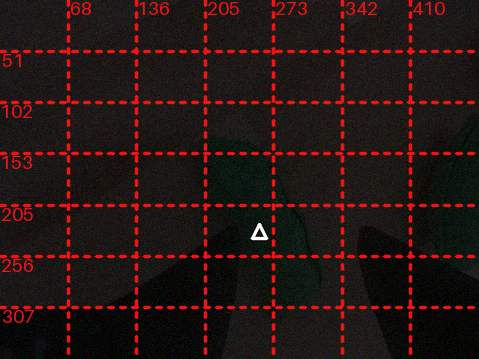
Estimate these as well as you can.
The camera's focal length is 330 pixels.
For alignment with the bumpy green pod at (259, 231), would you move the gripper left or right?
Left.
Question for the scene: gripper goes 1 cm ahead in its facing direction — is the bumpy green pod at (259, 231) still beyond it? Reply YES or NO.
YES.
